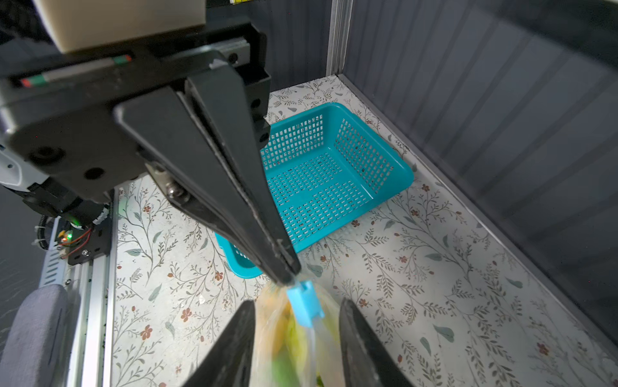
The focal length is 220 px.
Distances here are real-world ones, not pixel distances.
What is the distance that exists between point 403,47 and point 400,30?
0.038 metres

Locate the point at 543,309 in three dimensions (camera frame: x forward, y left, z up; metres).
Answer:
(0.392, -0.393, -0.182)

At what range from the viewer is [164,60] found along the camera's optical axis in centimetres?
7.8

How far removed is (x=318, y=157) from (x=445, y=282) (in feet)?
1.169

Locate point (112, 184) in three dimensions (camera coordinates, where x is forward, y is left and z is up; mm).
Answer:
(97, 92, 4)

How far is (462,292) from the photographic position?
40.2 cm

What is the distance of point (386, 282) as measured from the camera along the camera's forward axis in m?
0.406

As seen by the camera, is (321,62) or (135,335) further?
(321,62)

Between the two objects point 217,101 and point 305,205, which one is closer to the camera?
point 217,101

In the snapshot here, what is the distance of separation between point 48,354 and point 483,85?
842mm

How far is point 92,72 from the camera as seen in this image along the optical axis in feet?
0.223

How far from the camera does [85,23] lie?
6.6 centimetres

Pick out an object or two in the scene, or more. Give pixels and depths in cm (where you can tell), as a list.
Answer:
- zipper (306, 303)
- teal basket (400, 167): 41.6 cm

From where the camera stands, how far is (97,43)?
0.237ft

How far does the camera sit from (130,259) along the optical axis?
0.411 m

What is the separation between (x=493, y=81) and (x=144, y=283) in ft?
2.378

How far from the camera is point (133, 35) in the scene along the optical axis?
0.254ft

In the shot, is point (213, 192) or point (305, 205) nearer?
point (213, 192)
